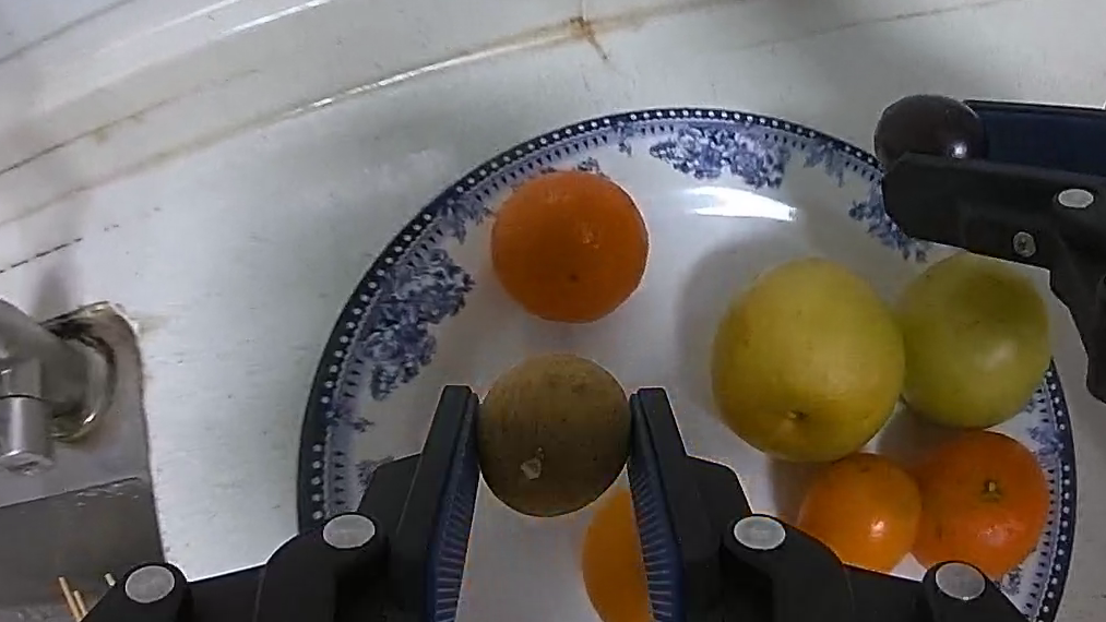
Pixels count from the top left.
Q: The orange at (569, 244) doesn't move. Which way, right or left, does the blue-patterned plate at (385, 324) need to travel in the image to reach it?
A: Right.
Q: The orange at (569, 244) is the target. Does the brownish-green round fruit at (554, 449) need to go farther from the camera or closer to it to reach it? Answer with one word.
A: Farther.
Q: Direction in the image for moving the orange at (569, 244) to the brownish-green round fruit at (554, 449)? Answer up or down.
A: Down.
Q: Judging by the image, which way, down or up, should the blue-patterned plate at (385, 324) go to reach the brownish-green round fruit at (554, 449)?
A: Down.
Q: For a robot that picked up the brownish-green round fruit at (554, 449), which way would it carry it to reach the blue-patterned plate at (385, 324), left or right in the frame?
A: Left.
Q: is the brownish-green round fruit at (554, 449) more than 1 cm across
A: Yes.
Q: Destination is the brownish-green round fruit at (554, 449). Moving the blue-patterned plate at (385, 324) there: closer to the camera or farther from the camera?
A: Closer.
